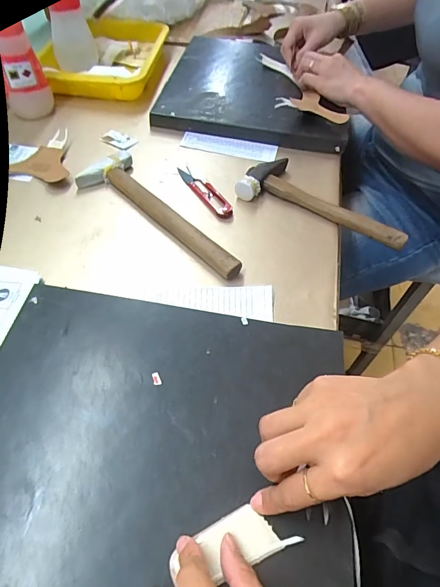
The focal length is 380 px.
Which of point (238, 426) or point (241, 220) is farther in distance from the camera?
point (241, 220)

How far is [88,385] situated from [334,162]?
0.46 m

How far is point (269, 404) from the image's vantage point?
31.6 centimetres

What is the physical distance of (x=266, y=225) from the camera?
1.540ft

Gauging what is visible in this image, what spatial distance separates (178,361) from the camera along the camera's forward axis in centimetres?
33.3

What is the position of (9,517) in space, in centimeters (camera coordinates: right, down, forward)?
(-14.4, 15.3, 25.9)

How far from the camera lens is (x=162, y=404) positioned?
31.0 cm

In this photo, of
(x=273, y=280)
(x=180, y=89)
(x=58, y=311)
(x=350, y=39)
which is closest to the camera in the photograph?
(x=58, y=311)

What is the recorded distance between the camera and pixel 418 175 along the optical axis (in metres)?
0.62

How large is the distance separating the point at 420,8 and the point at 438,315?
3.413ft

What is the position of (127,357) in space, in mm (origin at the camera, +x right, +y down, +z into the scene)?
(-82, 56, 332)

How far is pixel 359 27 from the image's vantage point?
2.213 feet

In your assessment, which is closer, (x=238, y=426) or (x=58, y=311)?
(x=238, y=426)

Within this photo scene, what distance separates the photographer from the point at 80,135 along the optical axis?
1.852ft

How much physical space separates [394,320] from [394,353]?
1.152ft

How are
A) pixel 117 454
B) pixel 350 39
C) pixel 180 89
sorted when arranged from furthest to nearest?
pixel 350 39, pixel 180 89, pixel 117 454

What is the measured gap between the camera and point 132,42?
70.6cm

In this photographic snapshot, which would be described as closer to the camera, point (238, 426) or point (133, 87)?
point (238, 426)

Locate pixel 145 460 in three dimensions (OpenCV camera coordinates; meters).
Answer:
(-0.055, 0.124, 0.282)

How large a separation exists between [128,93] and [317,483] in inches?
24.10

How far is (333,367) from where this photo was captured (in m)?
0.34

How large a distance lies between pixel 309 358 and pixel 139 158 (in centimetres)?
36.1

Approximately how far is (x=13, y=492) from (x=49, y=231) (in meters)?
0.29
